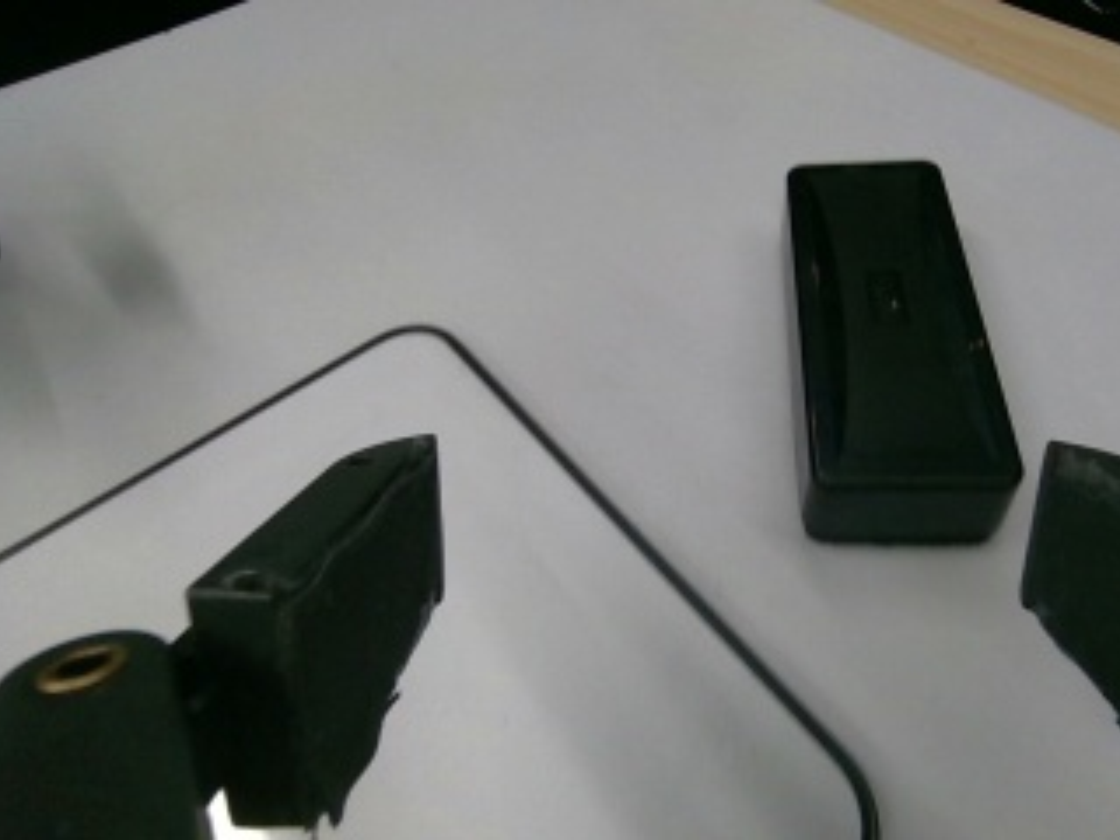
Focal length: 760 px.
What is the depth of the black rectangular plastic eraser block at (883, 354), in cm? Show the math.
Actual size ≈ 4.7 cm
Edge pixels: (802, 358), (988, 350)
Apparent size = √((988 - 802)² + (358 - 350)²) = 186 px
Depth = focal length · actual size / apparent size = 760 · 4.7 / 186 = 19.2 cm
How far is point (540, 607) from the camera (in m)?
0.190
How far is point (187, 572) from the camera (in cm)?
20.6
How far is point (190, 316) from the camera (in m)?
0.273
